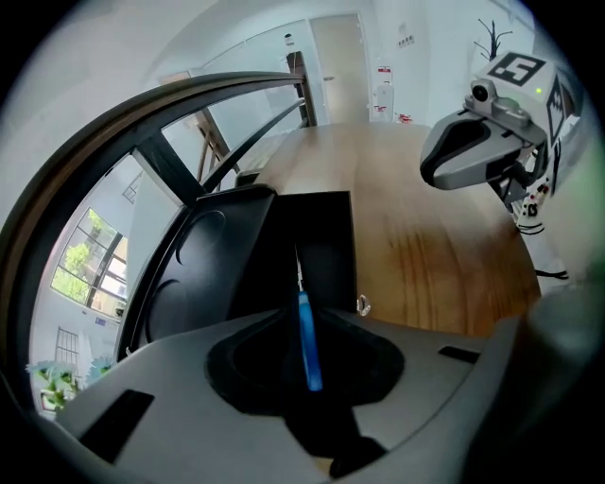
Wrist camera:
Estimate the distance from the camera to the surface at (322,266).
roughly 184 mm
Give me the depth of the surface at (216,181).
roughly 318 mm
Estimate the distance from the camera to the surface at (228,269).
roughly 125 mm
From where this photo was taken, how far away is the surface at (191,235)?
roughly 167 mm
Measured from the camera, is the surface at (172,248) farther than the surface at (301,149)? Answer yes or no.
no
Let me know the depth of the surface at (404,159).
roughly 292 mm
